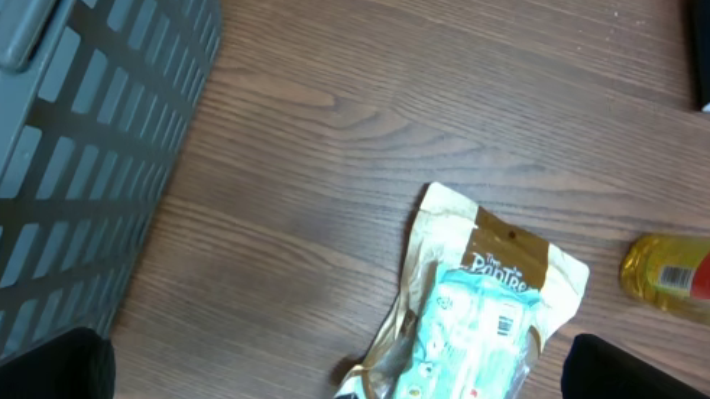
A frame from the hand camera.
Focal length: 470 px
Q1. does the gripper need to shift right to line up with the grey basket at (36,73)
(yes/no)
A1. no

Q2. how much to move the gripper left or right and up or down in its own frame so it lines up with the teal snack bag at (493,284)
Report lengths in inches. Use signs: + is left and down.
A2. [-4.8, 5.7]

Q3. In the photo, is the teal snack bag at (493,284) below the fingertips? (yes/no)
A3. no

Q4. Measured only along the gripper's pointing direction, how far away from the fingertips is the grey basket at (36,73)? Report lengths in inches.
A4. 2.8

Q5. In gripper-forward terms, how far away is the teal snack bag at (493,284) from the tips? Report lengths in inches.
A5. 8.4

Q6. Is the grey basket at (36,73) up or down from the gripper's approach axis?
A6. up

